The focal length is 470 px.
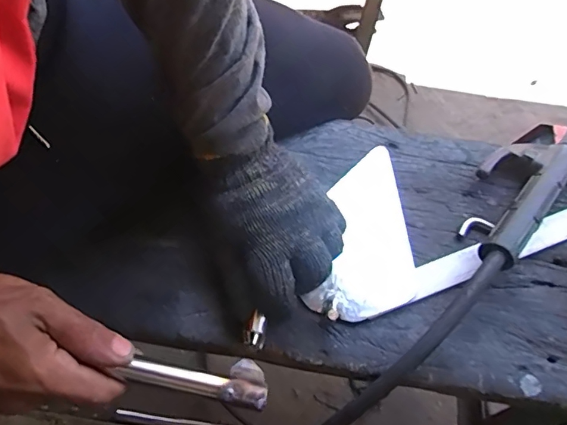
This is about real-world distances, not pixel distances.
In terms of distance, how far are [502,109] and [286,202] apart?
2.762ft

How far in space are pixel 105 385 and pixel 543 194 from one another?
1.259 ft

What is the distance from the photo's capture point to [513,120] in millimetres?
1021

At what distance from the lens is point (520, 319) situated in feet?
1.34

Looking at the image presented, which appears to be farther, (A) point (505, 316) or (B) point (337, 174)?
(B) point (337, 174)

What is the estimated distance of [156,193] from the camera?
403 millimetres

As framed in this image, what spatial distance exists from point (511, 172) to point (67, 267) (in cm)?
41.4

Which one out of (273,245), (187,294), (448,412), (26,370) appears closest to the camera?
(26,370)

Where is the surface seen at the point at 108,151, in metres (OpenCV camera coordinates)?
(-0.148, -0.052, 0.392)

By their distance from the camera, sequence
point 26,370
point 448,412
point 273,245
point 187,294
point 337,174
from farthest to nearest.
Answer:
point 448,412, point 337,174, point 187,294, point 273,245, point 26,370

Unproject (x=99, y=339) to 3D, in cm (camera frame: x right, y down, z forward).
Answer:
(-11.7, 8.1, 29.4)

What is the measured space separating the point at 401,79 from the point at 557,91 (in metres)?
0.65

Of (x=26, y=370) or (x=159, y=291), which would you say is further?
(x=159, y=291)

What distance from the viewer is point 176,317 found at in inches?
15.13

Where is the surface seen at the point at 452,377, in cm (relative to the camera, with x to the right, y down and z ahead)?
(13.4, 13.1, 38.4)

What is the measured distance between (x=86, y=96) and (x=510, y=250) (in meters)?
0.36

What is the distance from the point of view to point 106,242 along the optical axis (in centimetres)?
39.2

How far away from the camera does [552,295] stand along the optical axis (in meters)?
0.42

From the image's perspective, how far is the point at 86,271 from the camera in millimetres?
382

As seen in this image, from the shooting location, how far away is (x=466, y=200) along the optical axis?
46.0 cm

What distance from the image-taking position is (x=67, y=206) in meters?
0.38

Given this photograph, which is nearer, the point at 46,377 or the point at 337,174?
the point at 46,377

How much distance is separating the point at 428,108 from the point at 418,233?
68.1cm
